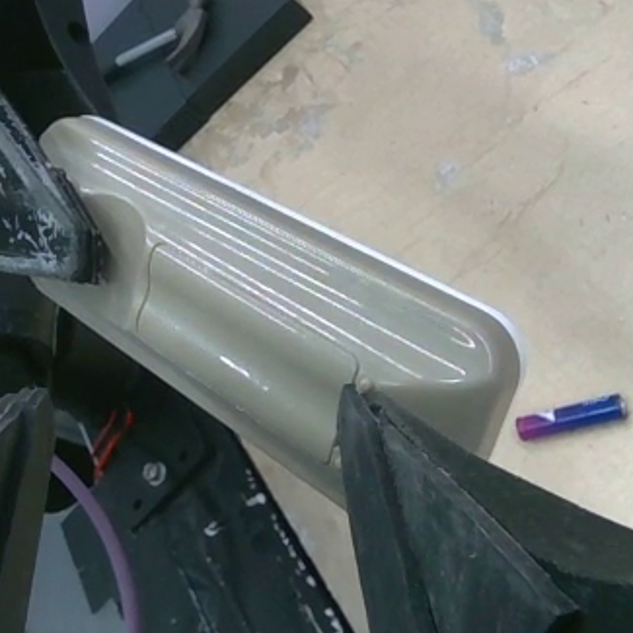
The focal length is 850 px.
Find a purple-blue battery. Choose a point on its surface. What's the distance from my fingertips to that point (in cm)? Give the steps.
Where the fingertips would meet: at (193, 386), depth ≈ 14.8 cm
Purple-blue battery: at (598, 409), depth ≈ 33.6 cm
Forward = object depth − fingertip depth = 33.6 − 14.8 = 18.8 cm
Right of the fingertips ≈ 15.9 cm
Down from the fingertips ≈ 4.3 cm
Total distance = √(forward² + right² + down²) = √(18.8² + 15.9² + 4.3²) = 25.0 cm
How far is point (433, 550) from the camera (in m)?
0.089
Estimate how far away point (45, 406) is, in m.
0.135
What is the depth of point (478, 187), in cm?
42.5
